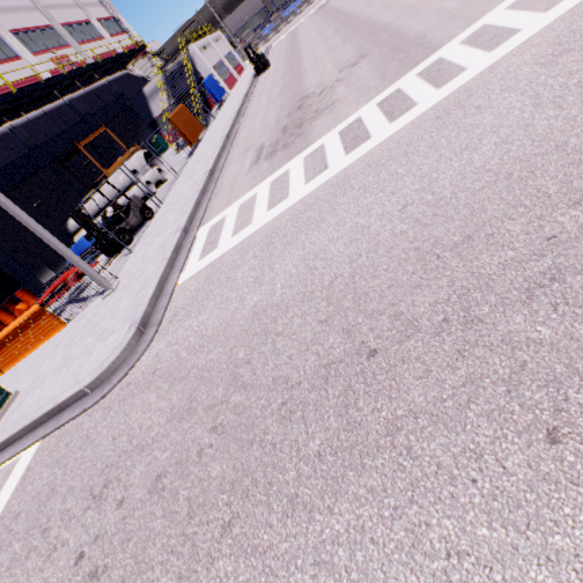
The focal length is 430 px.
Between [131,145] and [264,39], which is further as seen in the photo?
[264,39]

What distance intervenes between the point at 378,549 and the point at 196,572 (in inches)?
72.0

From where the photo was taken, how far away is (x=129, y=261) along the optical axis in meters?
14.1

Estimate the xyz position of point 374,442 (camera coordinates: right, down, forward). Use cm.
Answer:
(69, 126, 360)

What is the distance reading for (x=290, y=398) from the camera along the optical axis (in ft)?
15.4

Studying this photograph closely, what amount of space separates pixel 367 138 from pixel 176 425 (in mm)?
6461

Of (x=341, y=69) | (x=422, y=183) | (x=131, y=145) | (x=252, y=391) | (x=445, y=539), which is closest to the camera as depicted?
(x=445, y=539)

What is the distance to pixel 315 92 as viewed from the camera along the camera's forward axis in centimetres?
1542

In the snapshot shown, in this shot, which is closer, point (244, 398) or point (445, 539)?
point (445, 539)

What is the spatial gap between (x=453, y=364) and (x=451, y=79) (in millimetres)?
6648

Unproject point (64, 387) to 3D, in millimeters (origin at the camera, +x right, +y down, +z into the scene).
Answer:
(-4695, 1983, 9218)

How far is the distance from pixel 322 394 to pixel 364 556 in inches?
63.4

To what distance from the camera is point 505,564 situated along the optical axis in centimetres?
245

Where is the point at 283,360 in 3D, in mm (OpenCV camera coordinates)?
(-90, 831, 5261)

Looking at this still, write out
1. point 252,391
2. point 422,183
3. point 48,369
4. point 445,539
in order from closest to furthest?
point 445,539
point 252,391
point 422,183
point 48,369

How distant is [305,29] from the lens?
3917cm

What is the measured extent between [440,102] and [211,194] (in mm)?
8690

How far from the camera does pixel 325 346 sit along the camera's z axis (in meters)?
4.91

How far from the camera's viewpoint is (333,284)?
5.71 meters

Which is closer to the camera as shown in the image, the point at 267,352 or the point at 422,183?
the point at 267,352

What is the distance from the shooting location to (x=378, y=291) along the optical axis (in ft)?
16.3

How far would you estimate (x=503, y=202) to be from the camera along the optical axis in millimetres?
4609

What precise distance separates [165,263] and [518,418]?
9424 millimetres
